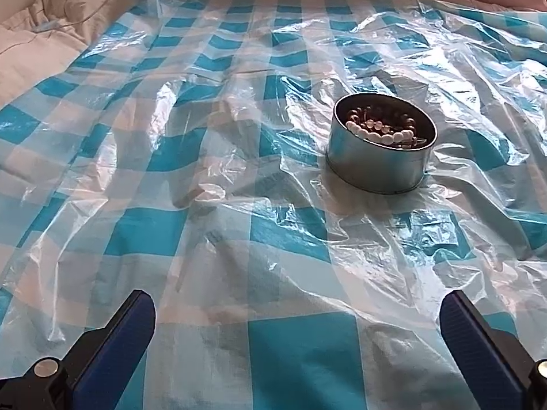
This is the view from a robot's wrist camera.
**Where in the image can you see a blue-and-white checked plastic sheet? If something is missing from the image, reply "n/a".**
(310,367)

